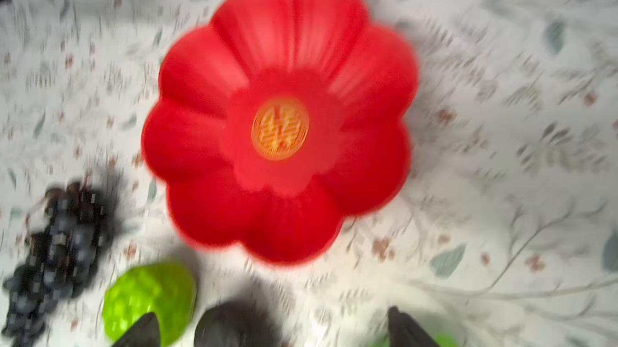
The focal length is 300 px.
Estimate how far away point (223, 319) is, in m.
0.237
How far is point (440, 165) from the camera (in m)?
0.266
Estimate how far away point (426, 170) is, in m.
0.268
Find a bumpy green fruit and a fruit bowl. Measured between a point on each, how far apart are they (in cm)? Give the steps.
Bumpy green fruit: at (154, 288), depth: about 24.5 cm
Fruit bowl: at (275, 138), depth: about 31.2 cm
Offset in the image plane: about 15.2 cm
Depth offset = 31.2 - 24.5 = 6.7 cm
Total distance = sqrt(offset in the image plane^2 + depth offset^2) = sqrt(15.2^2 + 6.7^2) = 16.6 cm
